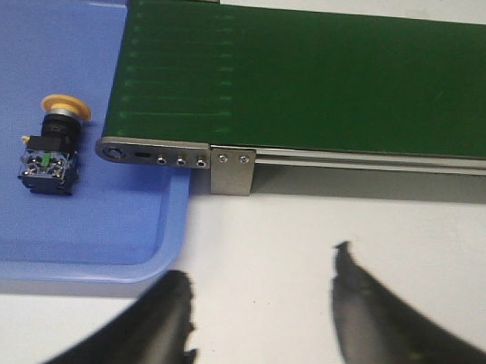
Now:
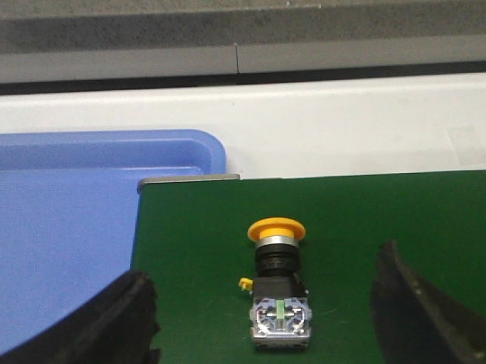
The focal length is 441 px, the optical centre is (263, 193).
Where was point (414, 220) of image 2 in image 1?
[363, 49]
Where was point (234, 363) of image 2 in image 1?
[204, 129]
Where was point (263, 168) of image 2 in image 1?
hidden
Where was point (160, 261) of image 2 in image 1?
[144, 56]
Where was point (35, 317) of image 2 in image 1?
[25, 111]
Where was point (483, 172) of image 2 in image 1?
[425, 21]
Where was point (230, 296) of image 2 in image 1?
[204, 85]
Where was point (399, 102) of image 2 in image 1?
out of view
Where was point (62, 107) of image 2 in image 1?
out of view
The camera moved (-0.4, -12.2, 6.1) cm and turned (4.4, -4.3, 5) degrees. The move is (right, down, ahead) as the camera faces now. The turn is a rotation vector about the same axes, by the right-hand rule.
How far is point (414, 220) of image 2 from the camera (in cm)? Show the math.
Match in image 1: (363, 49)
Lens distortion: small
Corrected for the turn = (363, 49) rotated by (-4.4, 4.3, -5) degrees = (384, 74)
Parallax in y = 74 - 220 = -146 px
Pixels from centre = 74 - 193 = -119 px
Depth = (focal length × move down - pixels from centre × move ahead) / parallax = (441 × (-12.2) - (-119) × 6.1) / (-146) = (-5380.2 - (-725.9)) / (-146) = -4654.3 / (-146) = 31.9 cm
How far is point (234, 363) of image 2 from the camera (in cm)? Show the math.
Match in image 1: (204, 129)
Lens distortion: small
Corrected for the turn = (204, 129) rotated by (-4.4, 4.3, -5) degrees = (234, 167)
Parallax in y = 167 - 363 = -196 px
Pixels from centre = 167 - 193 = -26 px
Depth = (focal length × move down - pixels from centre × move ahead) / parallax = (441 × (-12.2) - (-26) × 6.1) / (-196) = (-5380.2 - (-158.6)) / (-196) = -5221.6 / (-196) = 26.6 cm
